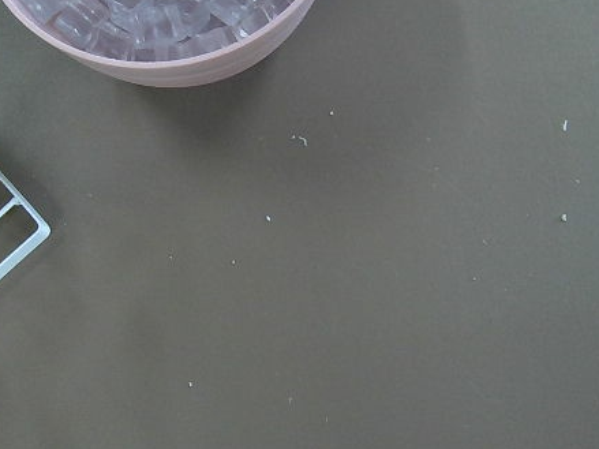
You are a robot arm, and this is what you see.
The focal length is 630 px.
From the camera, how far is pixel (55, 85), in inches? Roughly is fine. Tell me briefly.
The distance between the lens and pixel (55, 85) is 17 in.
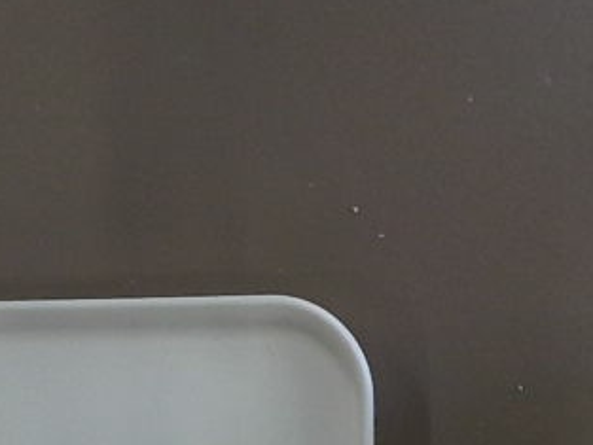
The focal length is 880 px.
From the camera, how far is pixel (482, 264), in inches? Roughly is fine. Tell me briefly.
The distance between the lens and pixel (482, 264) is 11 in.
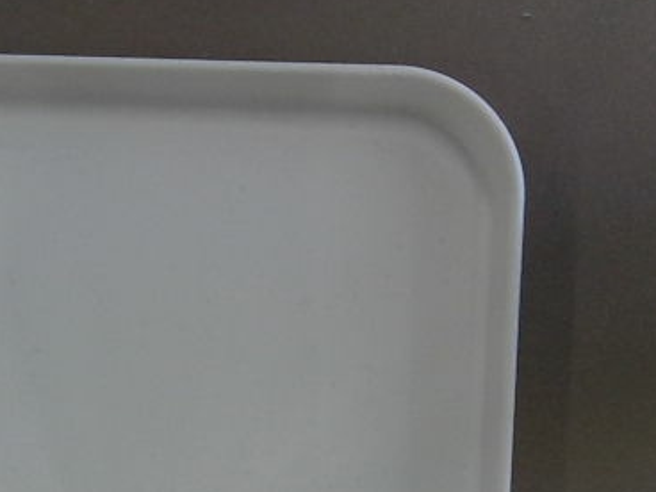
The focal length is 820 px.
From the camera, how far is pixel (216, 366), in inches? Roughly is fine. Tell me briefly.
The distance between the lens and pixel (216, 366) is 9 in.
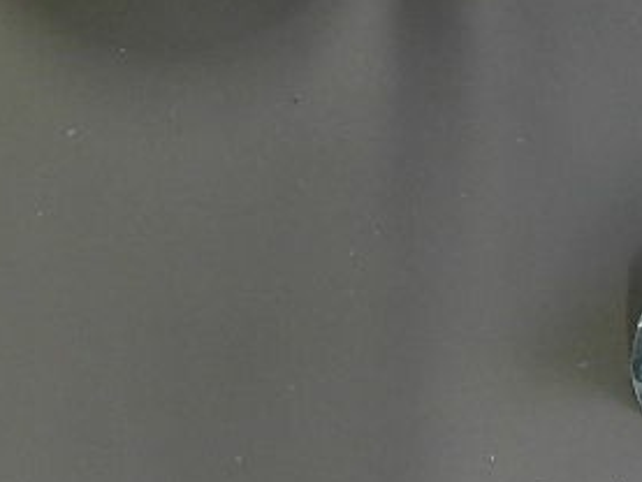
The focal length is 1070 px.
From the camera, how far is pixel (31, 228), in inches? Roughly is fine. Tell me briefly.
The distance between the lens and pixel (31, 228) is 15 in.
